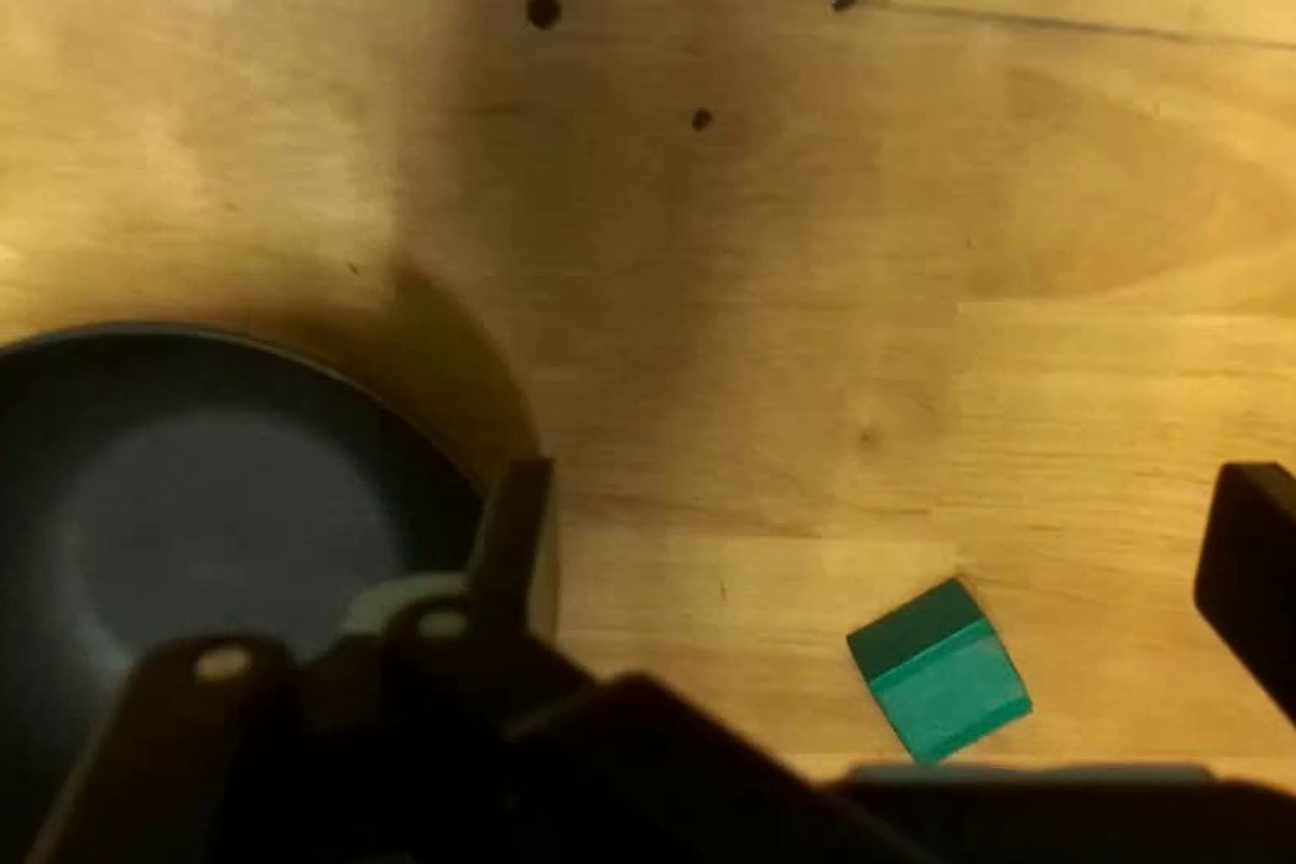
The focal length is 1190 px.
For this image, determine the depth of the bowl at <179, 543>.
About 33.1 centimetres
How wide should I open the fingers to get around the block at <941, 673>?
About 4.2 centimetres
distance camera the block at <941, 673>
About 35.6 centimetres
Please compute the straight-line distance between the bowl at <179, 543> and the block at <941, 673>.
About 22.2 centimetres
